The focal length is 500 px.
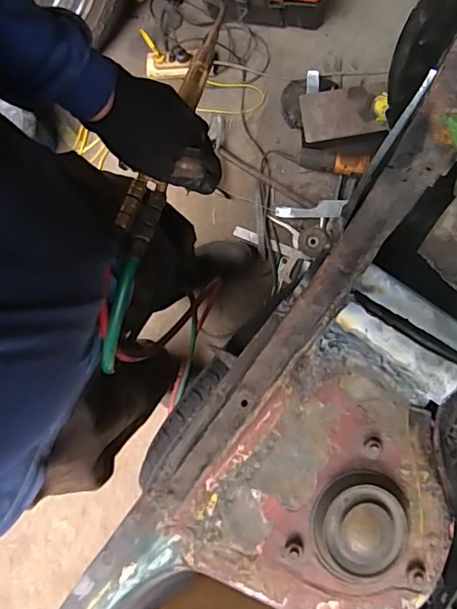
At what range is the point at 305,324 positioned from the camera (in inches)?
16.26

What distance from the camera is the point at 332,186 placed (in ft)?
4.59

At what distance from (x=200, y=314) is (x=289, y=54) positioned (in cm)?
85.5

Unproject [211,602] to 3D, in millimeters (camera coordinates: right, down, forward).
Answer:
(-7, 248, 486)

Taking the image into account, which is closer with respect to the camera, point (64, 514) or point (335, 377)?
point (335, 377)

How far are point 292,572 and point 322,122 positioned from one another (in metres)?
0.99

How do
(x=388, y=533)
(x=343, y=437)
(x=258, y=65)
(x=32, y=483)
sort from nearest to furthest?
(x=388, y=533), (x=343, y=437), (x=32, y=483), (x=258, y=65)

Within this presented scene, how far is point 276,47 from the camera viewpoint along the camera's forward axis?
1476 mm

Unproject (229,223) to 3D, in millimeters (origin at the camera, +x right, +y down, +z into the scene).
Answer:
(11, -241, 1441)

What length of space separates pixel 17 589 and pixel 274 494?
1.33m

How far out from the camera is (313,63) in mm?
1458

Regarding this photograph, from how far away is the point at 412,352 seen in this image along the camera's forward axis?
0.45m

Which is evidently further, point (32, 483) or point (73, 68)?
point (32, 483)

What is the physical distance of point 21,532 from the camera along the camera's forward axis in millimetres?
1508

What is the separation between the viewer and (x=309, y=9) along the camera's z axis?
54.01 inches

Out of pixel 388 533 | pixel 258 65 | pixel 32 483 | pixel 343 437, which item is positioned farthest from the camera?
pixel 258 65

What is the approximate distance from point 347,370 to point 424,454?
94mm

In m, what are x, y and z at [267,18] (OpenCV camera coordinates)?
(0.121, -0.896, 1.437)

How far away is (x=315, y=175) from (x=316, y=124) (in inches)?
10.53

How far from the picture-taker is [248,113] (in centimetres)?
146.9

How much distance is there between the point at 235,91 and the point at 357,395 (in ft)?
4.17

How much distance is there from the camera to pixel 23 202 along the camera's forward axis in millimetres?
351

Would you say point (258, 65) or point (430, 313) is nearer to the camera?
point (430, 313)
